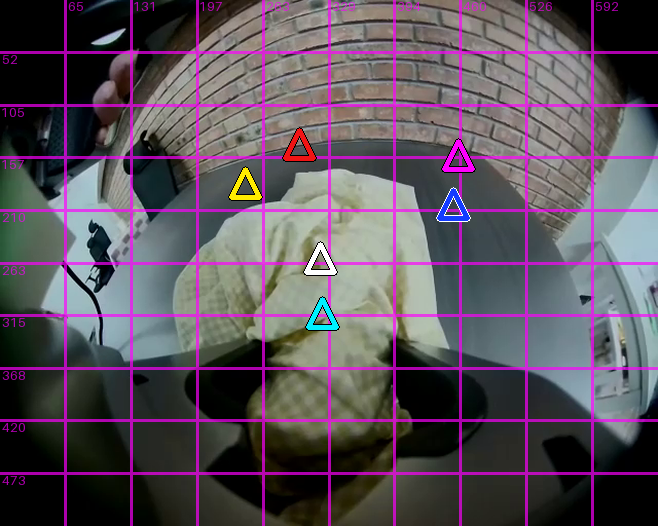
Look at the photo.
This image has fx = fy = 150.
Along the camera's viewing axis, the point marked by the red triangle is forty-four centimetres out.
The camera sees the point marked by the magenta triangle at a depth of twenty-eight centimetres.
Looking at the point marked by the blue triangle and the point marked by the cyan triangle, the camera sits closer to the point marked by the cyan triangle.
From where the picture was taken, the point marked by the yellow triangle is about thirty-four centimetres away.
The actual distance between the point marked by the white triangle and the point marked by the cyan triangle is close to three centimetres.
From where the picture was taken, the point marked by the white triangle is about ten centimetres away.
